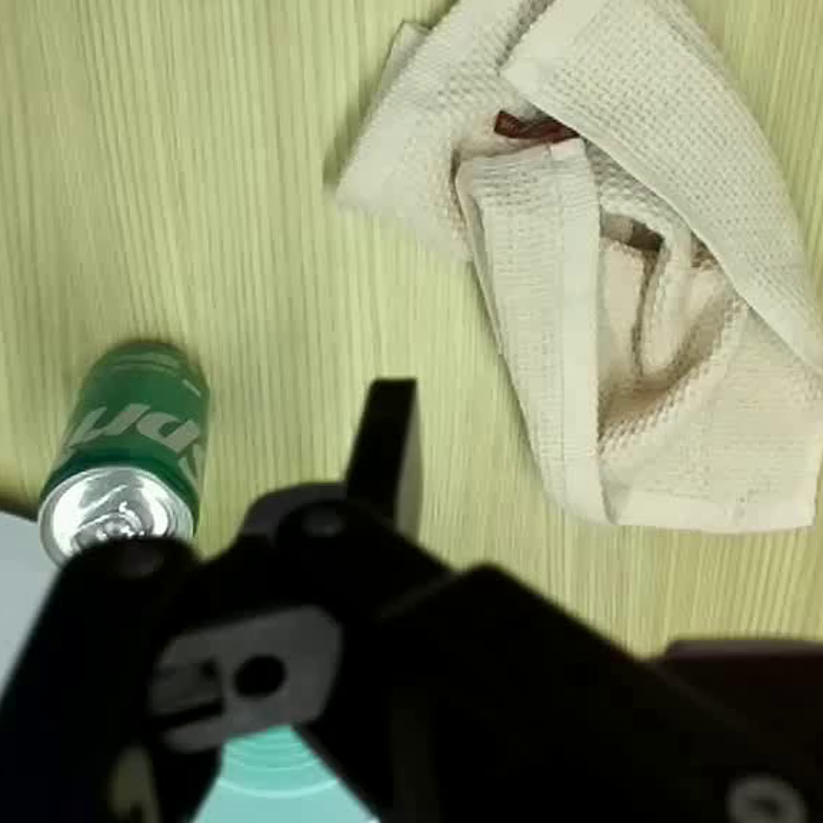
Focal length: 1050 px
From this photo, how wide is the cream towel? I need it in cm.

15.5 centimeters

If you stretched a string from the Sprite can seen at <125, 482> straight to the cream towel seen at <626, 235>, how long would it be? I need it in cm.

25.5 centimeters

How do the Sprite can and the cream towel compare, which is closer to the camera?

the Sprite can

